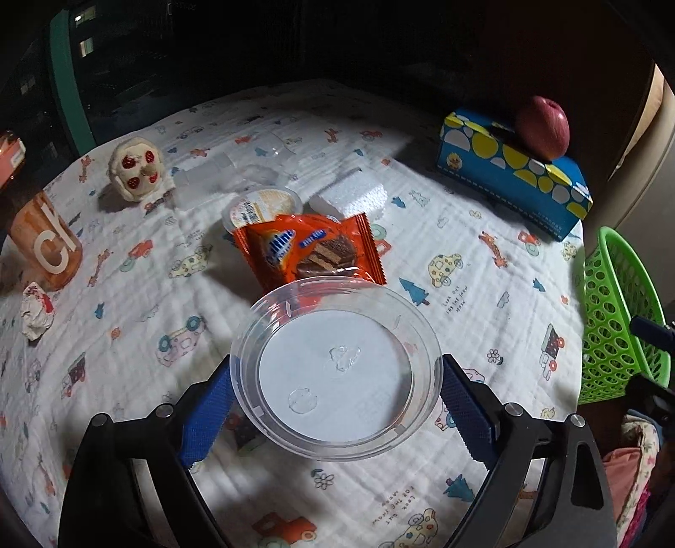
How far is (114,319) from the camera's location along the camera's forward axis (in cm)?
17.4

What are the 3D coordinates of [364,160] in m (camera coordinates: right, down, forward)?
(0.036, -0.167, 0.315)

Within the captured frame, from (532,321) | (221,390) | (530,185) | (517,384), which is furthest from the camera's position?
(530,185)

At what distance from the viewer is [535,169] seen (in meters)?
0.22

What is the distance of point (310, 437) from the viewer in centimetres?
9.6

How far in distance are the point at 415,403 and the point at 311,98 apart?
61.0 centimetres

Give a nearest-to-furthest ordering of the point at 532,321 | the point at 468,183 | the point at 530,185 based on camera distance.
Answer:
1. the point at 532,321
2. the point at 530,185
3. the point at 468,183

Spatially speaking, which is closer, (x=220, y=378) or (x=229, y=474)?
(x=220, y=378)

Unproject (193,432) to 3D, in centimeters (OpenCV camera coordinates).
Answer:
(-4.6, 4.7, 6.5)

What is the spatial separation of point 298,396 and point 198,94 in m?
0.62

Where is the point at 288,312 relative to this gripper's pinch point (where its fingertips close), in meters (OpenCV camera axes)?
(-0.024, -0.022, 0.001)

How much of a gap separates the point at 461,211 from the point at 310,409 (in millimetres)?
272

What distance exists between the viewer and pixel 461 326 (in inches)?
7.64

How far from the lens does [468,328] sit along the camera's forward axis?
193 millimetres

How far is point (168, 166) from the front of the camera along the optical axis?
0.30 meters

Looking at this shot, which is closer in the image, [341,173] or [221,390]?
[221,390]

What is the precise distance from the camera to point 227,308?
0.631ft

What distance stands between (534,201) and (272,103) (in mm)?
517

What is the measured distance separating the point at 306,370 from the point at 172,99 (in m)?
0.59

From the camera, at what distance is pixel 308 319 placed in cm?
13.0

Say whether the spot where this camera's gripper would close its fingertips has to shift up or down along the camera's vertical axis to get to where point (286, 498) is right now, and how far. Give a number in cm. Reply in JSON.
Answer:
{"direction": "down", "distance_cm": 9.9}

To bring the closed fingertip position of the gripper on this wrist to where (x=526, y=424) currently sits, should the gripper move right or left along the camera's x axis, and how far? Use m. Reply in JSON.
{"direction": "right", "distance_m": 0.060}

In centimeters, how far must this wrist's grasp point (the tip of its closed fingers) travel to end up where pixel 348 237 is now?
10.0

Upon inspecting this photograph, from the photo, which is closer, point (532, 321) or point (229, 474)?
point (229, 474)

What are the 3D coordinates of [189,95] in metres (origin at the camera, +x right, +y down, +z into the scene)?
(-0.316, -0.410, 0.375)

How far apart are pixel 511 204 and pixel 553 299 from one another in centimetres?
14.5

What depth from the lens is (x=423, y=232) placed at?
24.9cm
